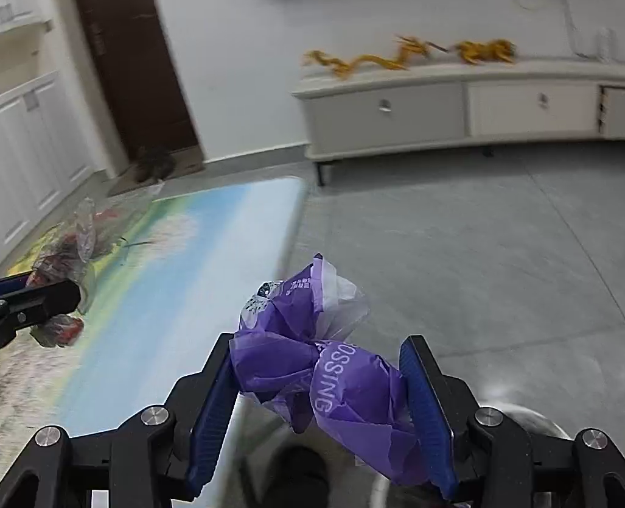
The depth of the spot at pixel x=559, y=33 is 1.179 m.
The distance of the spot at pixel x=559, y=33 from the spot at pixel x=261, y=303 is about 1.823 m.
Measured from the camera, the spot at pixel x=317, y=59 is 1.330 m away.
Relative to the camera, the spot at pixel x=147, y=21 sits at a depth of 1.930 m.
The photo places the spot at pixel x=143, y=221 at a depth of 0.547 m.
